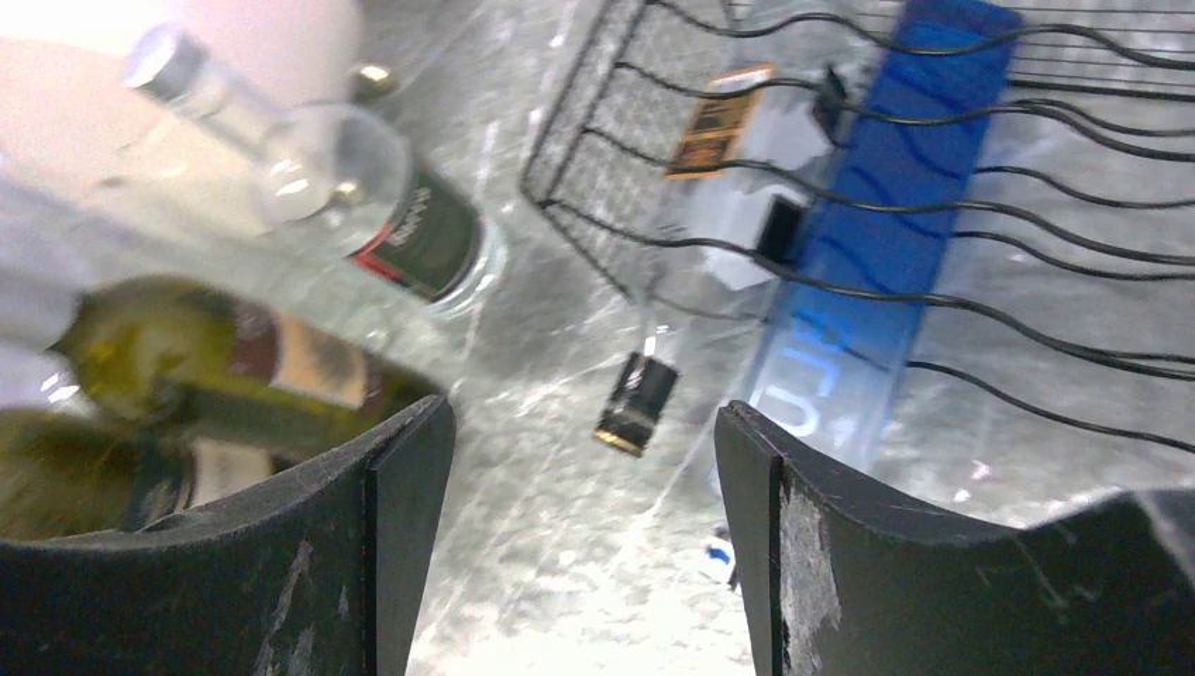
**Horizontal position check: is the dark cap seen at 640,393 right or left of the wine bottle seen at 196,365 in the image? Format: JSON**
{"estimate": "right"}

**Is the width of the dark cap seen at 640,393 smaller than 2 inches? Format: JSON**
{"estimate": true}

